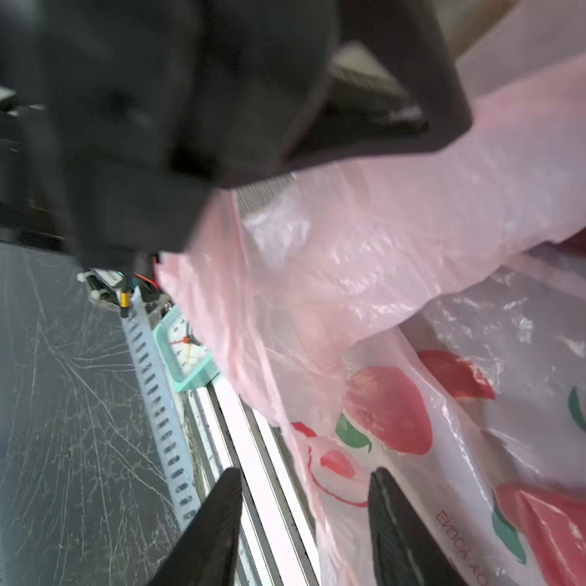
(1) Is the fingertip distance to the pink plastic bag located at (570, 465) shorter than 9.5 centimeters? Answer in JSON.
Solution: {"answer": false}
